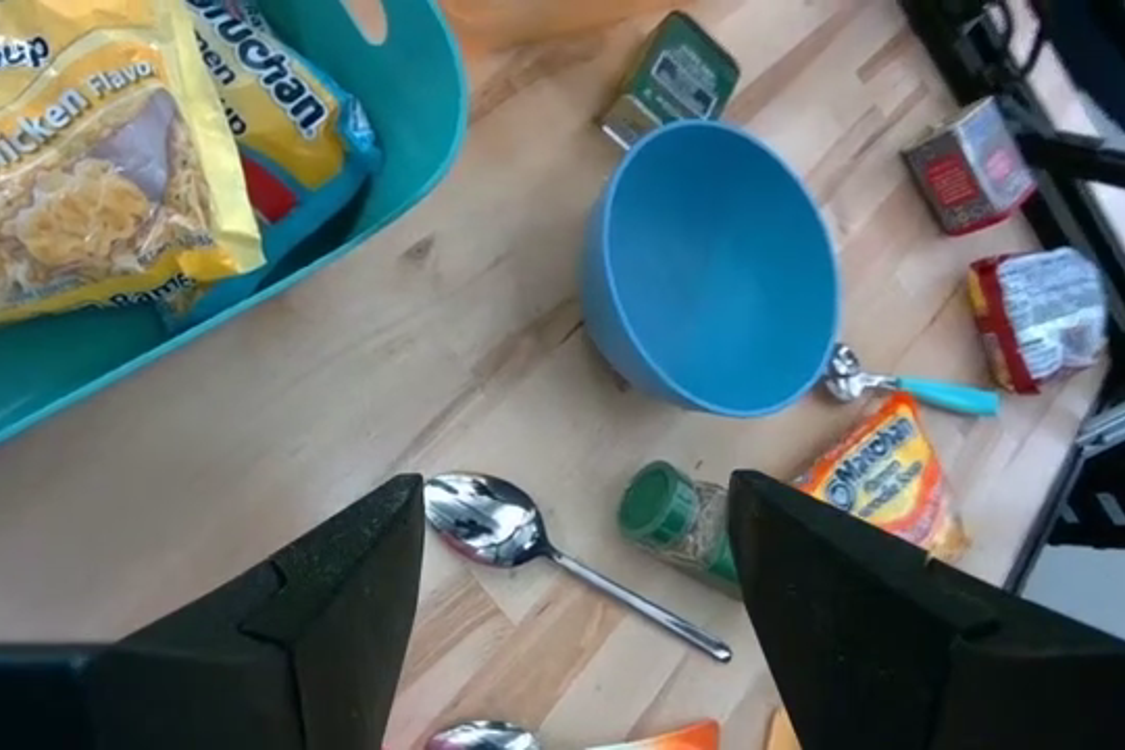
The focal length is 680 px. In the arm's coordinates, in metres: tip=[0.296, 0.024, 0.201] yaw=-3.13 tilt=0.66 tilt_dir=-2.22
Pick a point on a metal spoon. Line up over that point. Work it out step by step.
Metal spoon: pixel (848, 382)
Spot straight below the gripper: (335, 493)
Gap right in the image ≈ 0.324 m
Gap up in the image ≈ 0.070 m
Image right, in the arm's axes = (cos(yaw), sin(yaw)) = (cos(-3.13), sin(-3.13)) = (-1.000, -0.012)
Image up, in the arm's axes = (-sin(yaw), cos(yaw)) = (0.012, -1.000)
Move = gap right × image right + gap up × image up = 0.324 × (-1.000, -0.012) + 0.070 × (0.012, -1.000) = (-0.323, -0.074) m
Target = tip + move = (0.296, 0.024) + (-0.323, -0.074) = (-0.027, -0.050) m
Length of the move = √((-0.323)² + (-0.074)²) = 0.331 m
Already lined up (within 0.02 m)? 0.331 ≥ 0.02, so no
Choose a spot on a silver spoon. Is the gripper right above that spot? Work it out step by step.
Silver spoon: pixel (482, 513)
Spot straight below the gripper: (335, 493)
Gap right in the image ≈ 0.068 m
Gap up in the image ≈ -0.010 m
Image right, in the arm's axes = (cos(yaw), sin(yaw)) = (cos(-3.13), sin(-3.13)) = (-1.000, -0.012)
Image up, in the arm's axes = (-sin(yaw), cos(yaw)) = (0.012, -1.000)
Move = gap right × image right + gap up × image up = 0.068 × (-1.000, -0.012) + (-0.010) × (0.012, -1.000) = (-0.068, 0.009) m
Target = tip + move = (0.296, 0.024) + (-0.068, 0.009) = (0.228, 0.033) m
Length of the move = √((-0.068)² + 0.009²) = 0.069 m
Lined up (within 0.02 m)? 0.069 ≥ 0.02, so no
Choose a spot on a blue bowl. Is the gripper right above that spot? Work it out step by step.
Blue bowl: pixel (709, 259)
Spot straight below the gripper: (335, 493)
Gap right in the image ≈ 0.209 m
Gap up in the image ≈ 0.137 m
Image right, in the arm's axes = (cos(yaw), sin(yaw)) = (cos(-3.13), sin(-3.13)) = (-1.000, -0.012)
Image up, in the arm's axes = (-sin(yaw), cos(yaw)) = (0.012, -1.000)
Move = gap right × image right + gap up × image up = 0.209 × (-1.000, -0.012) + 0.137 × (0.012, -1.000) = (-0.207, -0.140) m
Target = tip + move = (0.296, 0.024) + (-0.207, -0.140) = (0.089, -0.116) m
Length of the move = √((-0.207)² + (-0.140)²) = 0.250 m
Lined up (within 0.02 m)? 0.250 ≥ 0.02, so no
